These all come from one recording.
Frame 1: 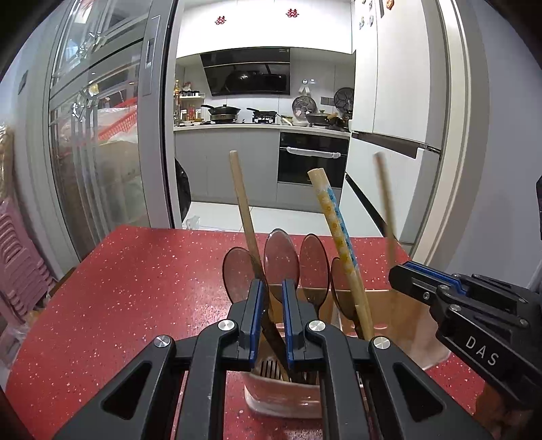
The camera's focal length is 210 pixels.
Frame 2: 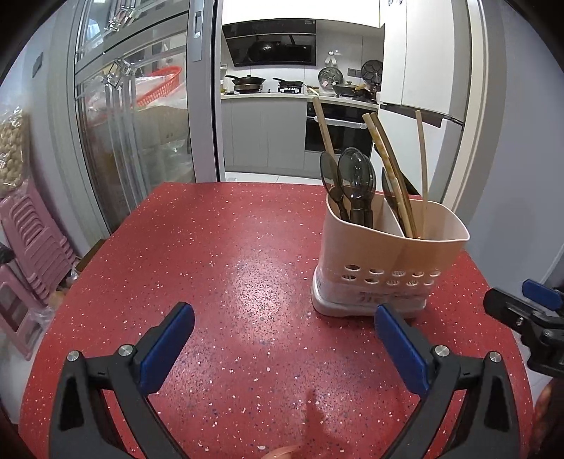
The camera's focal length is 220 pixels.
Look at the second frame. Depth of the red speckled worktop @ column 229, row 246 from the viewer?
About 33.4 cm.

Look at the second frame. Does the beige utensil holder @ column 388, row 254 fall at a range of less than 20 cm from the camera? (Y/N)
Y.

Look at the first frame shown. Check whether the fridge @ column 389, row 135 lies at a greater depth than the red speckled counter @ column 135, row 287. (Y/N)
Y.

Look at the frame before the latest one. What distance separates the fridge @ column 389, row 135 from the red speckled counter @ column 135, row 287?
About 80.6 cm.

